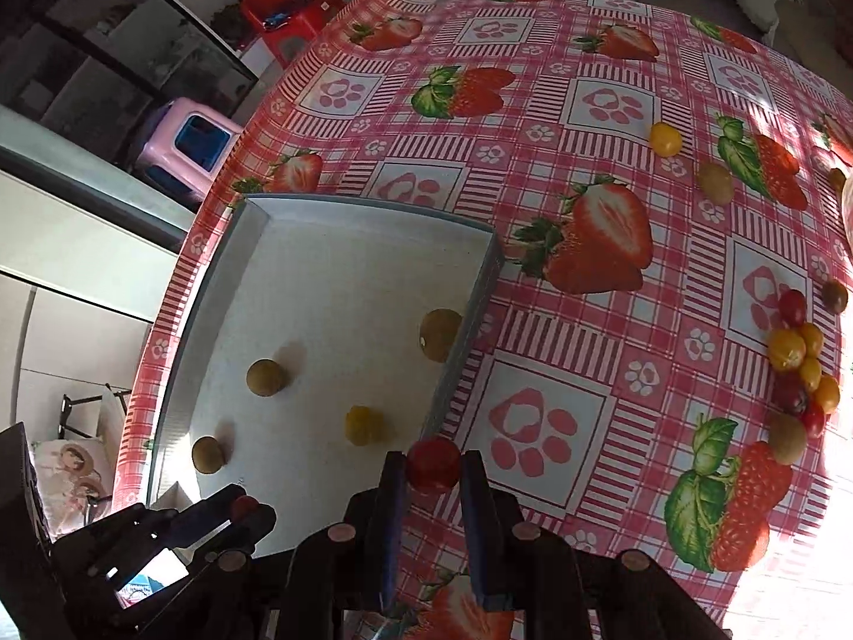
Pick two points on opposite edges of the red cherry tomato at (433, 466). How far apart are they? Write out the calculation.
Physical size: about 2.0 cm
Edge pixels: (433, 436), (433, 493)
Size in the image = 493 - 436 = 57 px
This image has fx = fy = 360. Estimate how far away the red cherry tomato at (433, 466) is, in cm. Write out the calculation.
Distance = focal length * physical size / size in the image = 360 * 2.0 / 57 = 12.6 cm
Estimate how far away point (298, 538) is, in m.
0.208
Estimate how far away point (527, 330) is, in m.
0.187
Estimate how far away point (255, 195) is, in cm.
22.9
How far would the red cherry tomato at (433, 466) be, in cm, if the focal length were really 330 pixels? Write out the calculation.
Distance = focal length * physical size / size in the image = 330 * 2.0 / 57 = 11.6 cm
